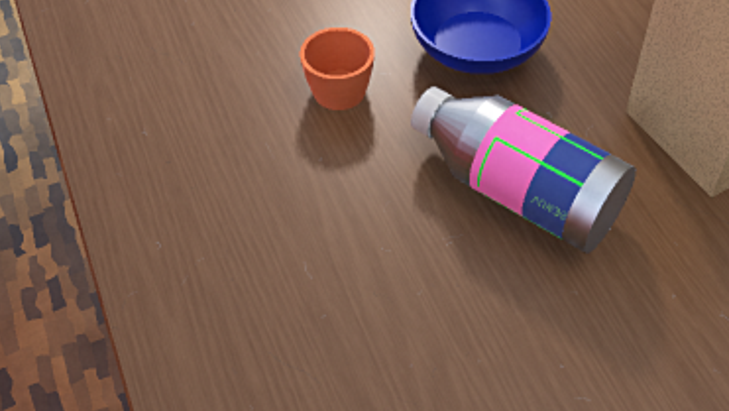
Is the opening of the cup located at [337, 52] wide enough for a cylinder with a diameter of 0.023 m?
yep

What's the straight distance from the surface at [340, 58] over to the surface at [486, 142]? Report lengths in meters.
0.147 m

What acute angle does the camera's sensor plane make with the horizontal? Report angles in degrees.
38°

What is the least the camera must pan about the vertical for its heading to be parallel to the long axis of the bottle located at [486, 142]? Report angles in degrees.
50°

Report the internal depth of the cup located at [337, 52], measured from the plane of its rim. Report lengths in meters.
0.032 m

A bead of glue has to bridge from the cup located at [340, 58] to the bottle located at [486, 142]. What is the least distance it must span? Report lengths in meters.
0.047 m

